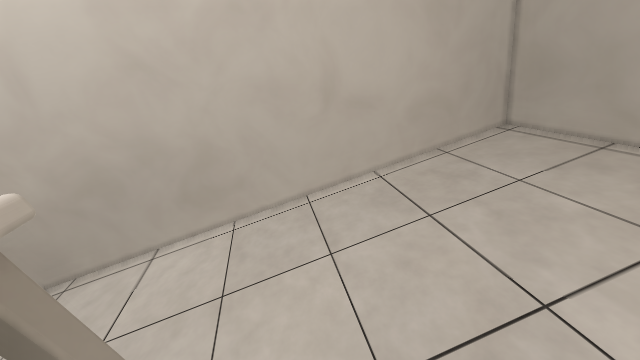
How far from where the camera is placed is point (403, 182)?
4.664ft

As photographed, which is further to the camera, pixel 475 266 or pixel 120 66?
pixel 120 66

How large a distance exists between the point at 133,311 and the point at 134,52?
119.3 cm

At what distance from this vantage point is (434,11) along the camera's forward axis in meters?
1.337

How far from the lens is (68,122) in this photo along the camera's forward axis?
3.731ft

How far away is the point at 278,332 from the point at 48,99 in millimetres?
1457

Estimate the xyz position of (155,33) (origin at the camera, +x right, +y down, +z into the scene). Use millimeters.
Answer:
(-762, -678, 1087)

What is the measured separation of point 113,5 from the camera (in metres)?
1.019

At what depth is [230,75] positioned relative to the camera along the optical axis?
4.007ft

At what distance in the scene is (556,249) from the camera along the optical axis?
800 millimetres

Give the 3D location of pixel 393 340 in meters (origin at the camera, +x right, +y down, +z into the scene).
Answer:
(0.215, 0.470, 0.688)

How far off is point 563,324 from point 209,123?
157.1cm

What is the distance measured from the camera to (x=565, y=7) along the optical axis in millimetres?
1224

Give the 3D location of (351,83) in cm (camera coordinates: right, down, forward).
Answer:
(18.5, -56.8, 138.1)

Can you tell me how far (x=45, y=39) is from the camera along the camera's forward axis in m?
1.009

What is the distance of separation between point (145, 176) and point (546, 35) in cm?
240.7

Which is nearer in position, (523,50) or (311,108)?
(311,108)

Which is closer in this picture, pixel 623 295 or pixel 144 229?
pixel 623 295

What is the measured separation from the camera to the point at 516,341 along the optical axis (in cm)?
61.1

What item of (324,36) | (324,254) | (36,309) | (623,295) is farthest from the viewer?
(324,36)

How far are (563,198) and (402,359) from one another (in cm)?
96.3

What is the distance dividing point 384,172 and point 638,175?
108.9cm

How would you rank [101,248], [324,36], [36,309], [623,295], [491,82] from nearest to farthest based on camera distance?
[36,309], [623,295], [324,36], [101,248], [491,82]
